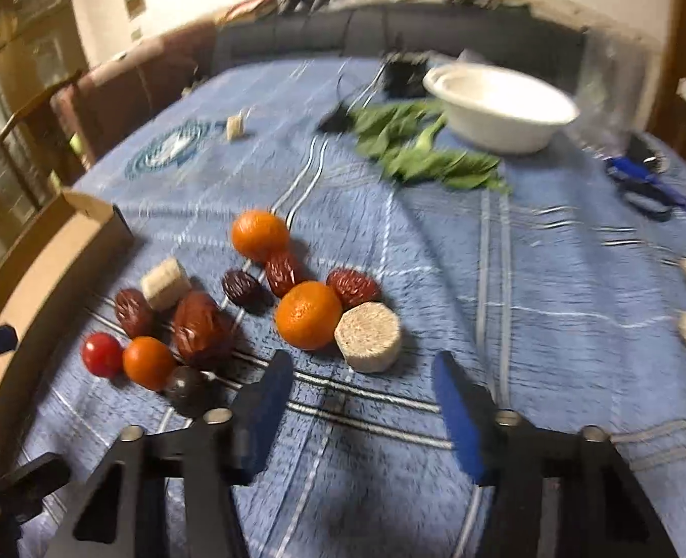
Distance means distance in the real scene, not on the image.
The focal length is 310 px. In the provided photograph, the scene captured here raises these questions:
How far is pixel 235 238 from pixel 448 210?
5.43 inches

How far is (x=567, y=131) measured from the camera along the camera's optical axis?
25.7 centimetres

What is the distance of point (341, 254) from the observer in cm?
18.4

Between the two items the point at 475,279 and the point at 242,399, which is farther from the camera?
the point at 475,279

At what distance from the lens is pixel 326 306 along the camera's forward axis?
13.9 centimetres

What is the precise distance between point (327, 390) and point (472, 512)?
86mm

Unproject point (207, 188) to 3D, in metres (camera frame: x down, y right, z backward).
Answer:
(-0.079, -0.122, -0.250)

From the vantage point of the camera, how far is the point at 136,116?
1.115 m

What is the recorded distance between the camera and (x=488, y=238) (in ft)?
0.585

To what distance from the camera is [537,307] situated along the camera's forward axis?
0.472 feet

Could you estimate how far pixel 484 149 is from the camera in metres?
0.238

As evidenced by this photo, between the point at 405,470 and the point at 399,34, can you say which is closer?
the point at 405,470

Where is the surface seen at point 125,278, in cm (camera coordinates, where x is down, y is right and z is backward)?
(0.0, -17.0, -19.9)

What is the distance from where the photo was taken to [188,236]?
0.214 metres

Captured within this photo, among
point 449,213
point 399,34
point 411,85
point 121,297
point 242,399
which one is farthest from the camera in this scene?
point 399,34

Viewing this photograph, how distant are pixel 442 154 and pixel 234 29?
5.166 ft

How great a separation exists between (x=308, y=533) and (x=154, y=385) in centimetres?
10.1

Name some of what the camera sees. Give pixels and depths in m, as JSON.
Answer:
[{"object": "orange", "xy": [308, 314], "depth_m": 0.136}]
